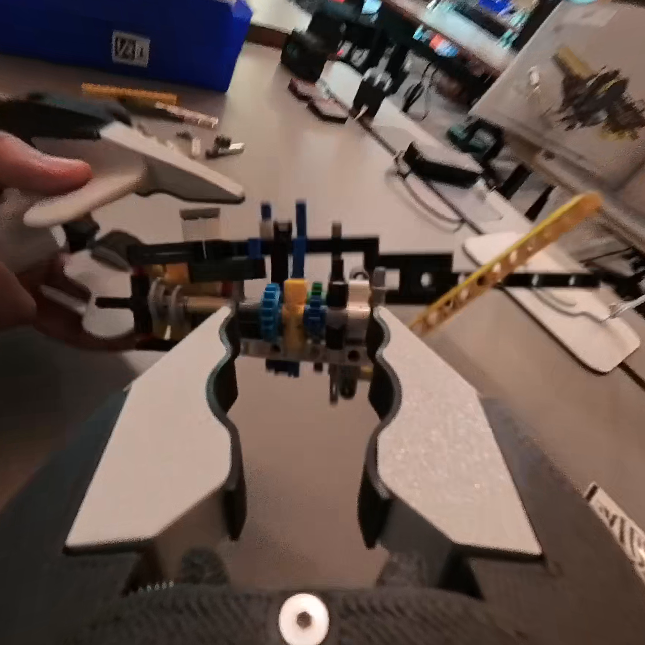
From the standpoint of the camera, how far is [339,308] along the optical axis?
14.9cm

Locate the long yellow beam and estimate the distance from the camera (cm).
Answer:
(507, 257), 16.7 cm

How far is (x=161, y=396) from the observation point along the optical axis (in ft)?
0.290

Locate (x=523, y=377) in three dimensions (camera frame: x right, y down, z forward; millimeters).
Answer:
(194, 54, 397)

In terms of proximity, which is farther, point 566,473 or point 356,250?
point 566,473

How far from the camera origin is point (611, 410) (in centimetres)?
41.4

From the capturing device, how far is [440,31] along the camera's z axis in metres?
1.818

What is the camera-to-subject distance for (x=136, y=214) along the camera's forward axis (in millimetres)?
338

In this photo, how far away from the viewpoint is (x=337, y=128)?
648 millimetres

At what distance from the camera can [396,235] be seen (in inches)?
19.30

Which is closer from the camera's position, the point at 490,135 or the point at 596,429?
the point at 596,429

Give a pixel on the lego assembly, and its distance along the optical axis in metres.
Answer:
(301,309), 0.149 metres

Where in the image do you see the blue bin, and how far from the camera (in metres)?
[95, 7], 0.433 metres

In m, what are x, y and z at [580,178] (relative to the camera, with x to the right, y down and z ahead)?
(0.245, -0.136, 0.404)

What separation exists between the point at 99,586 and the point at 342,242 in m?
0.137

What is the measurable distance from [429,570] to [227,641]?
0.034 metres

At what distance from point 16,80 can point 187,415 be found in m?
0.494

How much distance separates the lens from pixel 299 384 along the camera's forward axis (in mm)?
286

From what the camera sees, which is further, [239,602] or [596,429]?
[596,429]

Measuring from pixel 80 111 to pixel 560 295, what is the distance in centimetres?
53.3
